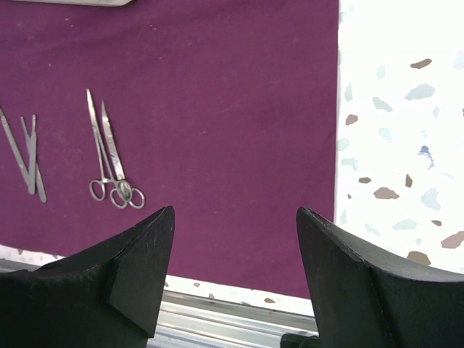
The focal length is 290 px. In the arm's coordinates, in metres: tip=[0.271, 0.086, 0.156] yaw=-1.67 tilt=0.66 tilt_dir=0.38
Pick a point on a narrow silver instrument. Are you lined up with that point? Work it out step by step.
Narrow silver instrument: pixel (31, 174)
Spot straight below the gripper: (286, 156)
Gap right in the picture ≈ -0.368 m
Gap up in the picture ≈ -0.054 m
Picture right, in the arm's axes = (cos(yaw), sin(yaw)) = (cos(-1.67), sin(-1.67)) = (-0.099, -0.995)
Picture up, in the arm's axes = (-sin(yaw), cos(yaw)) = (0.995, -0.099)
Move = gap right × picture right + gap up × picture up = -0.368 × (-0.099, -0.995) + (-0.054) × (0.995, -0.099) = (-0.017, 0.372) m
New position = tip + move = (0.271, 0.086) + (-0.017, 0.372) = (0.254, 0.458) m
Distance to move = √((-0.017)² + 0.372²) = 0.372 m
Lined up (within 0.02 m)? 0.372 ≥ 0.02, so no
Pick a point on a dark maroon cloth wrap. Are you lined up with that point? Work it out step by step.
Dark maroon cloth wrap: pixel (216, 88)
Spot straight below the gripper: (286, 156)
Gap right in the picture ≈ -0.072 m
Gap up in the picture ≈ 0.063 m
Picture right, in the arm's axes = (cos(yaw), sin(yaw)) = (cos(-1.67), sin(-1.67)) = (-0.099, -0.995)
Picture up, in the arm's axes = (-sin(yaw), cos(yaw)) = (0.995, -0.099)
Move = gap right × picture right + gap up × picture up = -0.072 × (-0.099, -0.995) + 0.063 × (0.995, -0.099) = (0.070, 0.065) m
New position = tip + move = (0.271, 0.086) + (0.070, 0.065) = (0.341, 0.151) m
Distance to move = √(0.070² + 0.065²) = 0.096 m
Lined up (within 0.02 m)? 0.096 ≥ 0.02, so no
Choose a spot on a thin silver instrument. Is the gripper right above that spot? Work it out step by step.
Thin silver instrument: pixel (125, 191)
Spot straight below the gripper: (286, 156)
Gap right in the picture ≈ -0.200 m
Gap up in the picture ≈ -0.060 m
Picture right, in the arm's axes = (cos(yaw), sin(yaw)) = (cos(-1.67), sin(-1.67)) = (-0.099, -0.995)
Picture up, in the arm's axes = (-sin(yaw), cos(yaw)) = (0.995, -0.099)
Move = gap right × picture right + gap up × picture up = -0.200 × (-0.099, -0.995) + (-0.060) × (0.995, -0.099) = (-0.040, 0.205) m
New position = tip + move = (0.271, 0.086) + (-0.040, 0.205) = (0.231, 0.291) m
Distance to move = √((-0.040)² + 0.205²) = 0.209 m
Lined up (within 0.02 m)? 0.209 ≥ 0.02, so no
